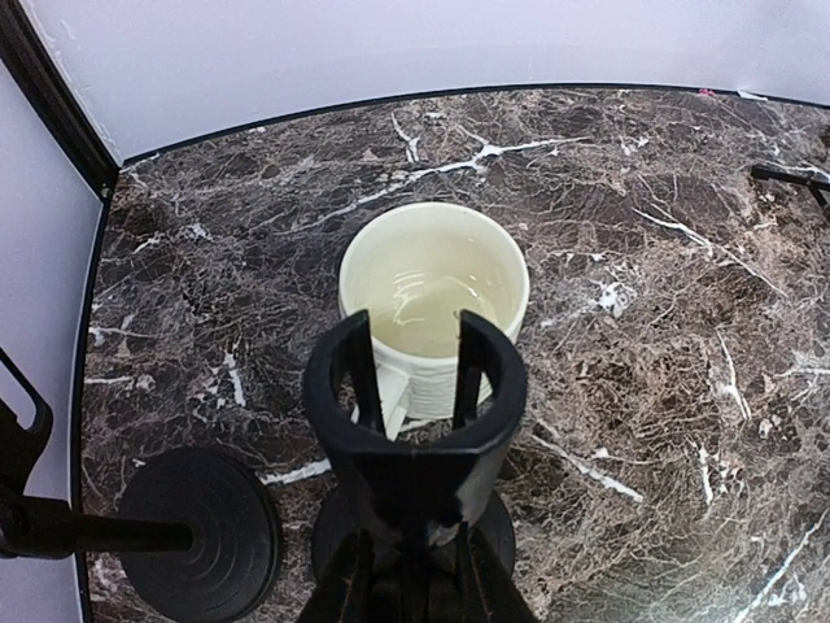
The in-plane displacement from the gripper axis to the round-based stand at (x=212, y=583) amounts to 11.2 cm left and 13.6 cm down.
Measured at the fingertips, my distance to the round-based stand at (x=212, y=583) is 18.6 cm.
